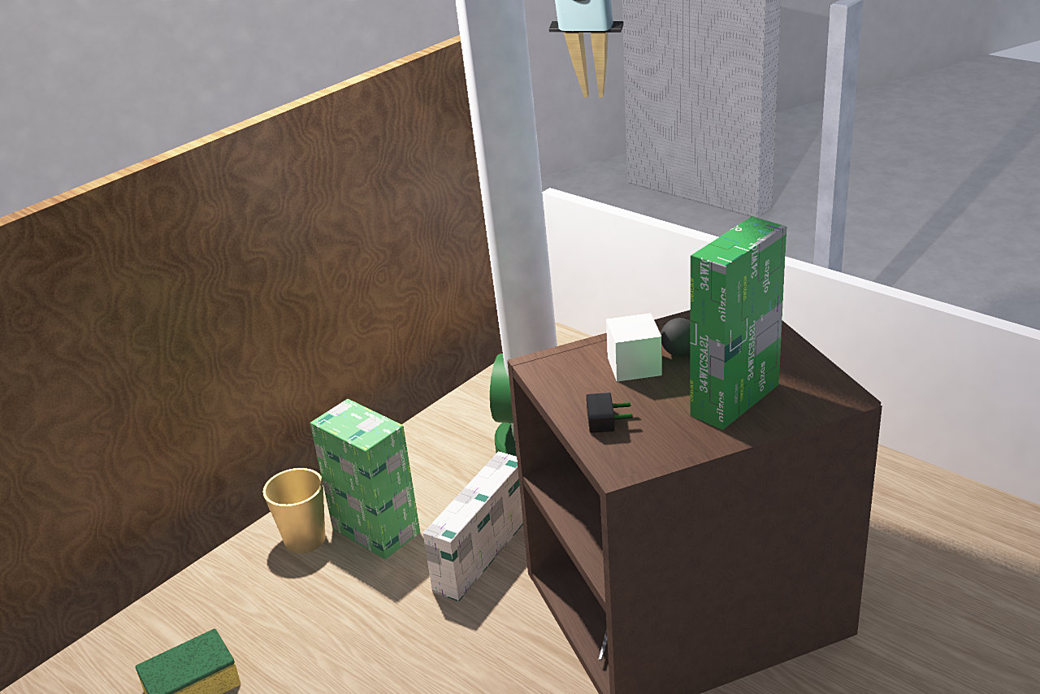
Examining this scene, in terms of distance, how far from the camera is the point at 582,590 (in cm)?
133.4

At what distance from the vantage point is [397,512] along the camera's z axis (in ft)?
4.634

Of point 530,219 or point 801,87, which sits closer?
point 530,219

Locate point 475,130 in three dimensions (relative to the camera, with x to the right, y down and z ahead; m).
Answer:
(-0.049, -0.240, 1.281)

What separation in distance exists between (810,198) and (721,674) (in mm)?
3119

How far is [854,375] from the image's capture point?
4.980 feet

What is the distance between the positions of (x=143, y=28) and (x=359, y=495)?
103.53 inches

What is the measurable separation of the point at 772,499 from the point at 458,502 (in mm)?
404

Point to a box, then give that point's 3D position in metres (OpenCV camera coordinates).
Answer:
(736, 320), at (0.195, -0.024, 1.040)

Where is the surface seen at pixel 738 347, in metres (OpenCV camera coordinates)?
(0.201, 0.000, 1.060)

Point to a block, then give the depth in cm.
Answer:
(634, 347), 115.3 cm

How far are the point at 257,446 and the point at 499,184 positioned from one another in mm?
530

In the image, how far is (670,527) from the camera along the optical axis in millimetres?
1075

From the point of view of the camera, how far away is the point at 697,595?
3.720ft

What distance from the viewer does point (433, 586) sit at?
1361 mm

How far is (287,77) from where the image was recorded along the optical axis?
381.8cm

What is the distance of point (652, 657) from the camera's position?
1.153 meters

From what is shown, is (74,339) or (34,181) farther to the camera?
(34,181)

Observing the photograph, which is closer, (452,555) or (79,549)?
(452,555)
